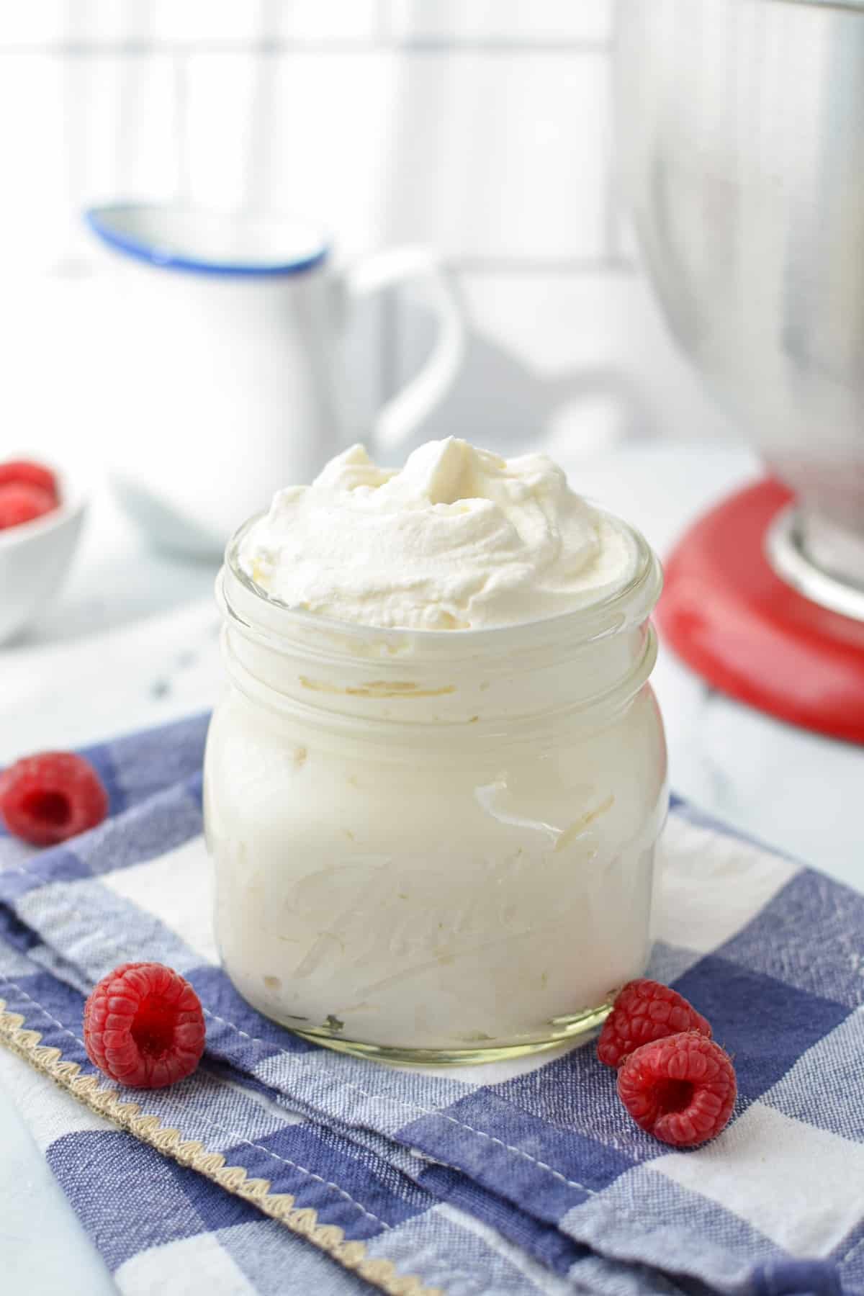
> Which one is more distant from the lens: the jar neck seen at column 442, row 667 or pixel column 498, row 277? Reply in plain English.
The farther one is pixel column 498, row 277.
> Please report the distance between the lens and the white pitcher seen at column 241, row 362. Roughly is fine. Reply in plain English.
It's 618 millimeters away.
> what depth is the glass mason jar seen at column 434, row 823 at
Roughly is fine. Reply in plain English.
The depth is 388 millimeters.
> Judge whether the raspberry seen at column 144, row 1025 lies more than 300 millimeters away from the camera. Answer yes or no.
Yes.
> Identify whichever of pixel column 733, row 937 and the jar rim seen at column 450, row 641 lies farther from the camera. Reply in plain English.
The farther one is pixel column 733, row 937.
> Say the depth of the whipped cream seen at column 437, row 542. Roughly is fine. Reply in plain English.
391 millimeters from the camera.
> Range to pixel column 276, row 1004? Roughly is fine. Reply in plain English.
I'd say 411 millimeters.
